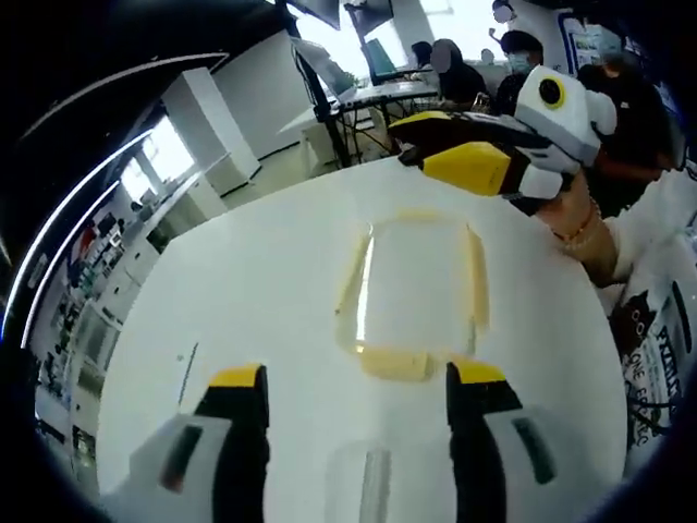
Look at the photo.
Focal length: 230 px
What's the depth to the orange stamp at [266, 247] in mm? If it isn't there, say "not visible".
not visible

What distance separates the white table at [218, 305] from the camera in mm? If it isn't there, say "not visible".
Roughly 351 mm

